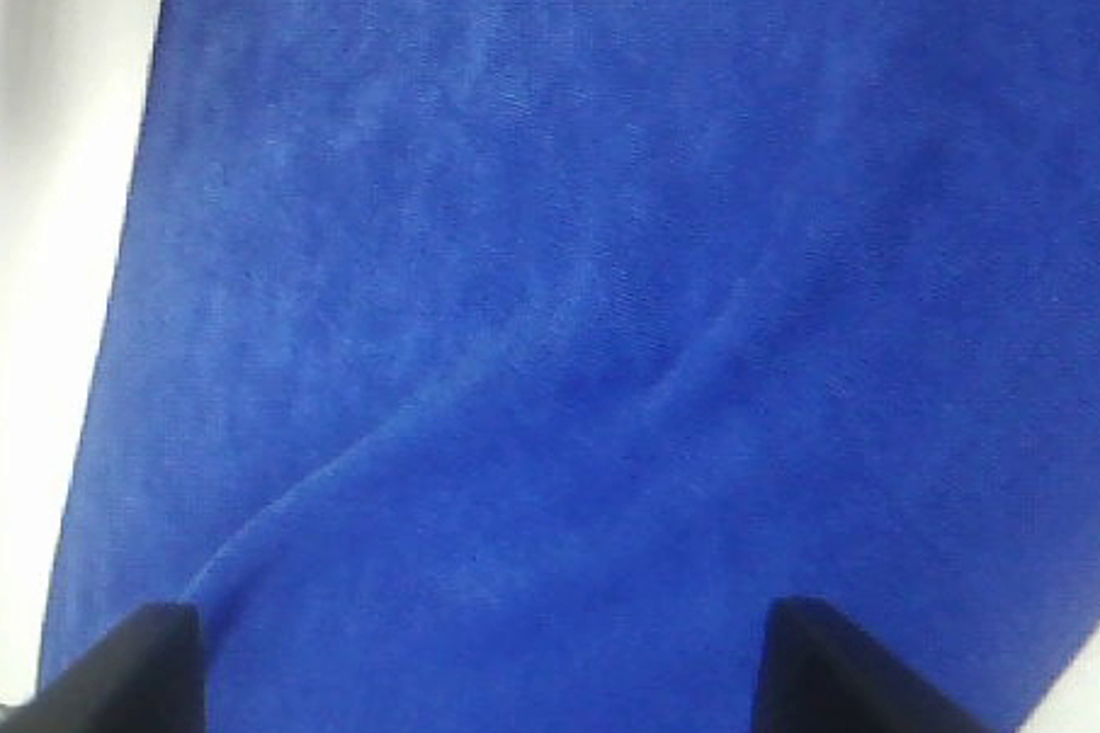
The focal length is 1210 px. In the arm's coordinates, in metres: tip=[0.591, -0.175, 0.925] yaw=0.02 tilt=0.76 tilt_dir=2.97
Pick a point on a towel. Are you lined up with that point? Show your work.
Towel: at (673, 321)
Going straight down, the gripper lands at: (1059, 384)
Offset right in the picture ~ -0.089 m
Offset up in the picture ~ 0.002 m
Picture right, in the arm's axes = (cos(yaw), sin(yaw)) = (cos(0.02), sin(0.02)) = (1.000, 0.020)
Picture up, in the arm's axes = (-sin(yaw), cos(yaw)) = (-0.020, 1.000)
Move = offset right * picture right + offset up * picture up = -0.089 * (1.000, 0.020) + 0.002 * (-0.020, 1.000) = (-0.089, 0.000) m
New position = tip + move = (0.591, -0.175) + (-0.089, 0.000) = (0.502, -0.175) m
Distance to move = sqrt((-0.089)**2 + 0.000**2) = 0.089 m
Lined up (within 0.02 m)? 0.089 >= 0.02, so no
